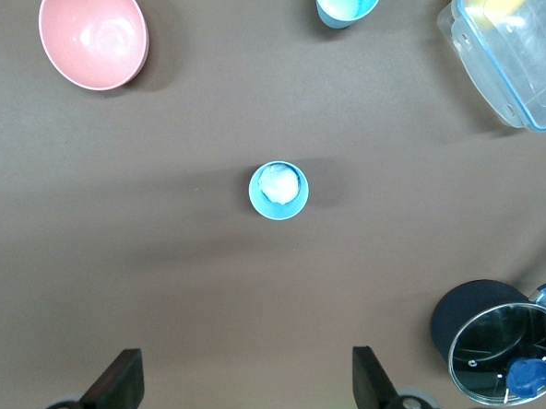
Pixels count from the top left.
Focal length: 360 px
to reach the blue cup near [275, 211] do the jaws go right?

Yep.

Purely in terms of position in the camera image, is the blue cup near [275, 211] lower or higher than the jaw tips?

Higher.

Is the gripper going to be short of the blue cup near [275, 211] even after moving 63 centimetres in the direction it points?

Nope.

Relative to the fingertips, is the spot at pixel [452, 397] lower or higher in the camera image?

Lower.

